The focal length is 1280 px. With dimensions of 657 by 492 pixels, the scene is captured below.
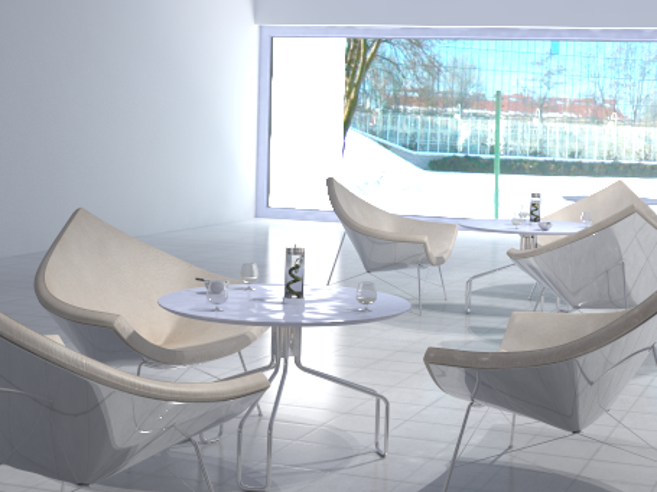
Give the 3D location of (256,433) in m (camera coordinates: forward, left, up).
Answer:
(4.64, 0.26, -0.67)

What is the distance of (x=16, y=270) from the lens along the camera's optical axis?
888 cm

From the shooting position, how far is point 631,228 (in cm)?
605

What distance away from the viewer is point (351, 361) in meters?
5.98

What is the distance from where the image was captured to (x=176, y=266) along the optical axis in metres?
5.13

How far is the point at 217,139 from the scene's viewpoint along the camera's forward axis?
12.6 meters

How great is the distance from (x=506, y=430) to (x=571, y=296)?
5.67 ft

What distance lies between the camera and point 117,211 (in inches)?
433

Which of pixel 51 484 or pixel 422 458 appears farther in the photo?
pixel 422 458

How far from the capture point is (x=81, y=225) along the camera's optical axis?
497 centimetres

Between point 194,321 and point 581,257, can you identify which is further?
point 581,257

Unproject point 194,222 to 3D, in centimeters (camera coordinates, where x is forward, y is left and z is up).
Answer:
(1224, 127, 22)

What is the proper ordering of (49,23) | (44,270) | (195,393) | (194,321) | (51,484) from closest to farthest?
(195,393) < (51,484) < (44,270) < (194,321) < (49,23)

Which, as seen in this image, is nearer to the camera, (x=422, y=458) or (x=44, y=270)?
(x=422, y=458)

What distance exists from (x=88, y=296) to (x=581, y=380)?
1.98 m

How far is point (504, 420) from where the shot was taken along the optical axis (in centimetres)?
489

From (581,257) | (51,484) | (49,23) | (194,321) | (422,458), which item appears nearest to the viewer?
(51,484)

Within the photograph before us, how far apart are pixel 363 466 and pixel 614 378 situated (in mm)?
914

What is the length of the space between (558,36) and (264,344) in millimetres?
6696

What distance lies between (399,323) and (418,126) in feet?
25.0

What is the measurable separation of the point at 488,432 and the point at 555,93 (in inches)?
376

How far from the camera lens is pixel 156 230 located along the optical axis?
457 inches

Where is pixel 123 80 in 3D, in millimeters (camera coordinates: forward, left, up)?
(10923, 1729, 1408)
